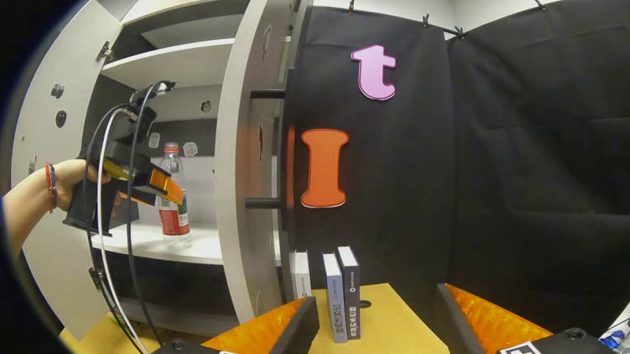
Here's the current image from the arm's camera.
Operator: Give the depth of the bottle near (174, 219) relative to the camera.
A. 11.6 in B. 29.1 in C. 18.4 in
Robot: C
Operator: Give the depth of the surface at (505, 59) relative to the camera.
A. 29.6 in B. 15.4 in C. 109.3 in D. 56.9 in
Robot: A
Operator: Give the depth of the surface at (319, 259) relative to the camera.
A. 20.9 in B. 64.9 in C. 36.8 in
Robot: C
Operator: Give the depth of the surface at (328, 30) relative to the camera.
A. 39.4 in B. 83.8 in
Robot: A
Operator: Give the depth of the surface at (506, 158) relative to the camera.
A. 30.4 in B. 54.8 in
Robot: A
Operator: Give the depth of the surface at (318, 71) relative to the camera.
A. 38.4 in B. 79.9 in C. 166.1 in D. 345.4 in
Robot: A
